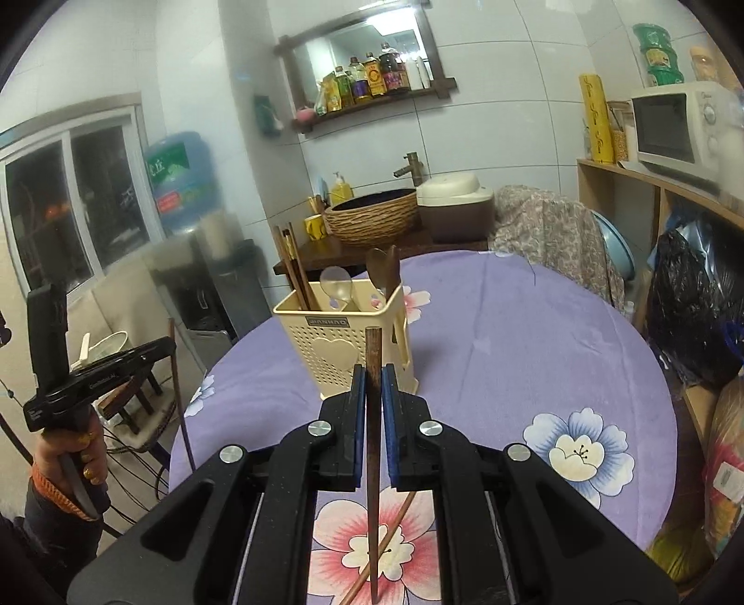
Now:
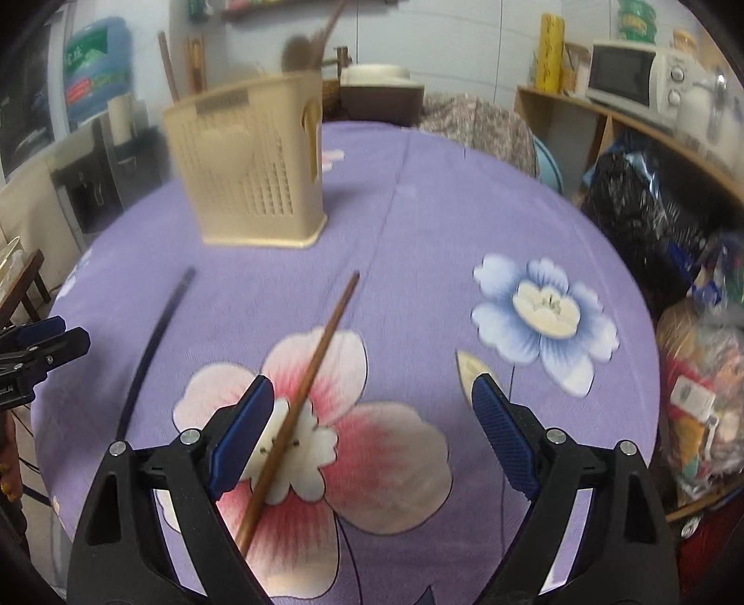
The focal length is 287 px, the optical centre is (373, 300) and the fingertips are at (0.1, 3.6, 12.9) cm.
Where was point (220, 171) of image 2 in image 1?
[332, 362]
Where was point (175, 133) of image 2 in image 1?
[290, 330]
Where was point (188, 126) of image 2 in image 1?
[302, 329]
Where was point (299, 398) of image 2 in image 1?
[394, 526]
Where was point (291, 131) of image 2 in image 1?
[387, 348]
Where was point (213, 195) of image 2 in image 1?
[328, 374]
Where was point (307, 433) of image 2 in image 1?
[396, 545]
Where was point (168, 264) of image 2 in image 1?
[292, 411]
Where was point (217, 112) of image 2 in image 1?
[325, 327]
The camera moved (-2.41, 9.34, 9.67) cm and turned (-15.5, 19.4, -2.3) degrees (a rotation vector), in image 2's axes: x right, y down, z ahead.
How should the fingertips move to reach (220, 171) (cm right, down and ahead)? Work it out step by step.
Same point in image 1: (332, 362)
Lens distortion: too large to triangulate
Depth by eye ≈ 20.4 cm
Right of the camera ≈ -13.2 cm
Down from the camera ≈ -11.2 cm
From the fingertips = (right, down, depth) − fingertips = (-13.2, -11.2, 20.4) − (0.1, 3.6, 12.9) = (-13.3, -14.8, 7.5) cm
Between the fingers? no
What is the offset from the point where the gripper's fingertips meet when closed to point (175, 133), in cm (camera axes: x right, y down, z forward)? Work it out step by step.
Same point in image 1: (290, 330)
Lens distortion: too large to triangulate
Depth by eye ≈ 17.4 cm
Right of the camera ≈ -17.4 cm
Down from the camera ≈ -14.7 cm
From the fingertips = (right, down, depth) − fingertips = (-17.4, -14.7, 17.4) − (0.1, 3.6, 12.9) = (-17.5, -18.3, 4.5) cm
Between the fingers? no
